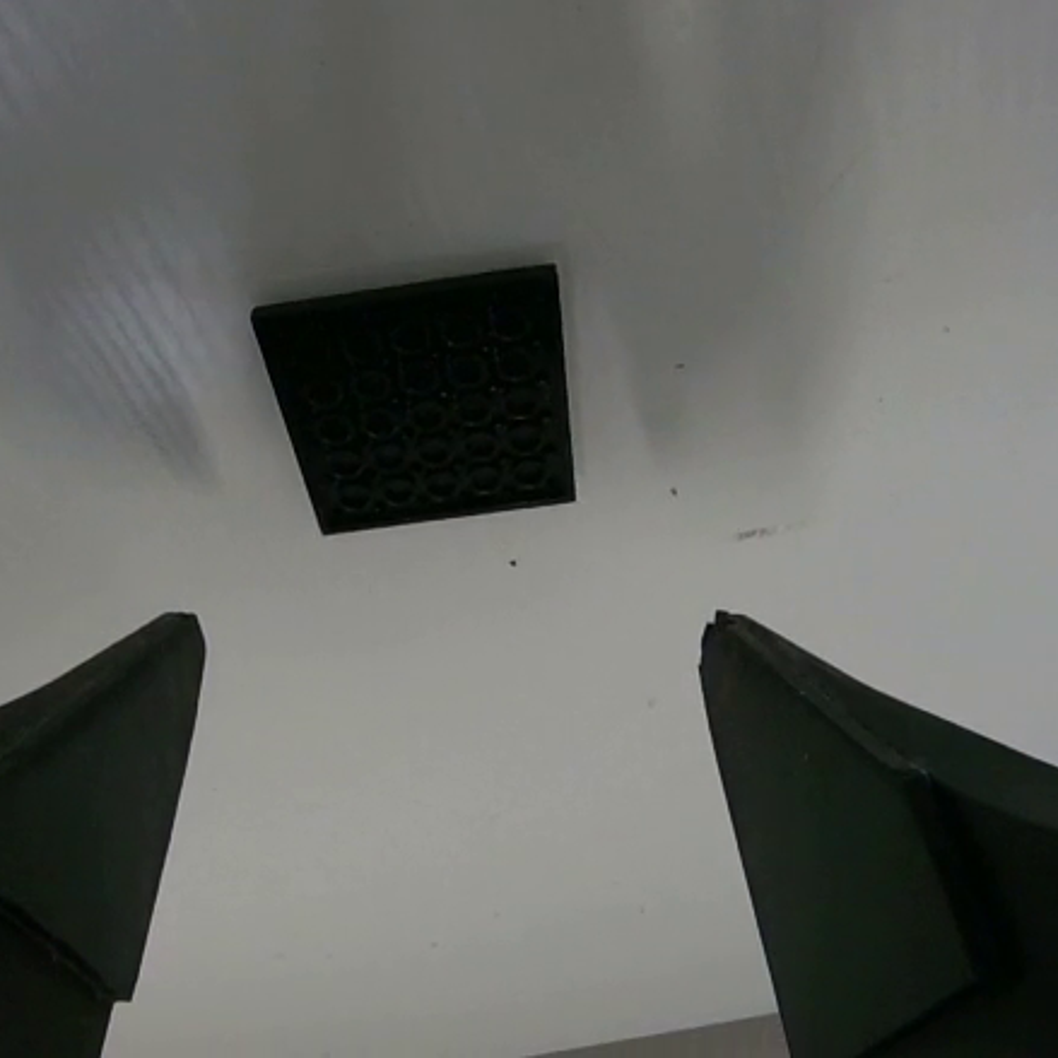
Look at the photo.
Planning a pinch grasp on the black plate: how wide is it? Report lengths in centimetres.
4.9 cm
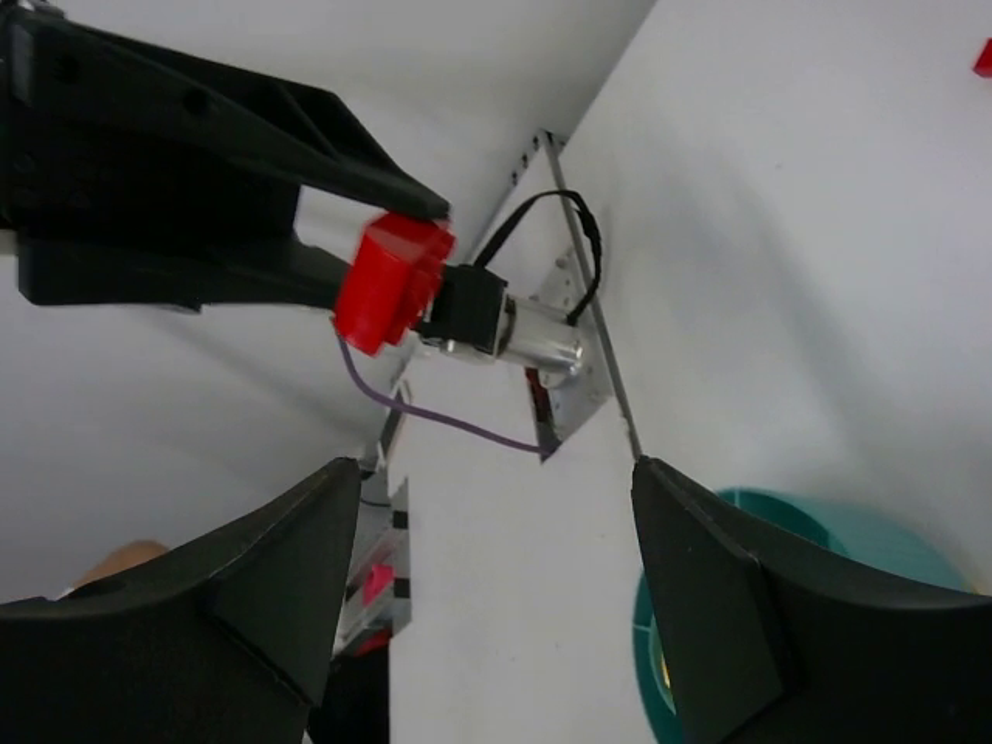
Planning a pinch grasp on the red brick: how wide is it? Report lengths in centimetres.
2.6 cm
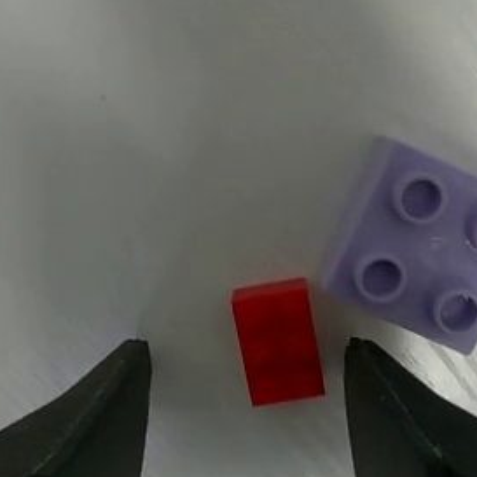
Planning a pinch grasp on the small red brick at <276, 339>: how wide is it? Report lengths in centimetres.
1.6 cm
